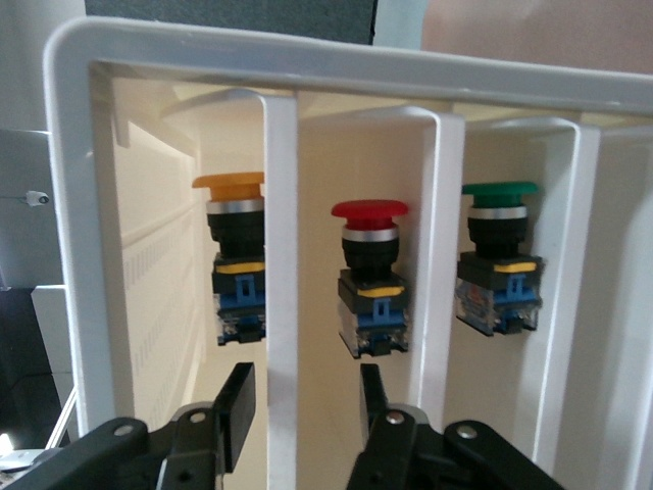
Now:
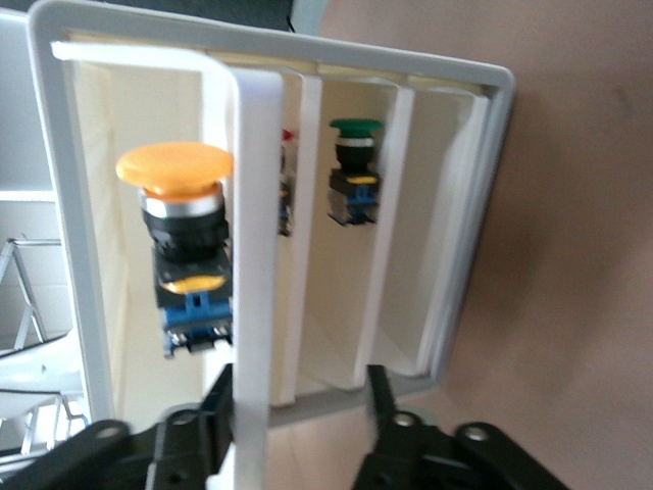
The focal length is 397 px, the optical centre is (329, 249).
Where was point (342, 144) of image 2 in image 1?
[478, 217]
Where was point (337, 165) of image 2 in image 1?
[471, 247]
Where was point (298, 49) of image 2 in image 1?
[433, 74]
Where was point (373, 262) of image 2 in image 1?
[539, 393]
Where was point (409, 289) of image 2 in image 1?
[578, 425]
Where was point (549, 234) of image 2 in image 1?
out of view
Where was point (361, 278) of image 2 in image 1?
[513, 413]
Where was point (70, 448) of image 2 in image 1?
on the gripper
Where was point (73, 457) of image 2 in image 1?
on the gripper
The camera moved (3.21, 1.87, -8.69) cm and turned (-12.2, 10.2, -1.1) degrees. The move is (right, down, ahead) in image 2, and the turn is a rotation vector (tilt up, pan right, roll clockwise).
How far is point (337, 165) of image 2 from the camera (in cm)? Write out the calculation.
Same point in image 1: (471, 247)
Lens distortion: small
Without the rotation = (471, 247) rotated by (12.2, -10.2, 1.1) degrees = (398, 165)
Shift in x = 398 - 337 = 61 px
Pixels from centre = 398 - 329 = 69 px
Depth = (focal length · move right - pixels from centre · move ahead) / shift = (397 · 3.21 - 69 · (-8.69)) / 61 = (1274.37 - (-599.61)) / 61 = 1873.98 / 61 = 30.7 cm
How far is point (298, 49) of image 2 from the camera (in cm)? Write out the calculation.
Same point in image 1: (433, 74)
Lens distortion: small
Without the rotation = (433, 74) rotated by (12.2, -10.2, 1.1) degrees = (373, -29)
Shift in y = -29 - 49 = -78 px
Pixels from centre = -29 - 249 = -278 px
Depth = (focal length · move down - pixels from centre · move ahead) / shift = (397 · 1.87 - (-278) · (-8.69)) / (-78) = (742.39 - 2415.82) / (-78) = -1673.43 / (-78) = 21.5 cm
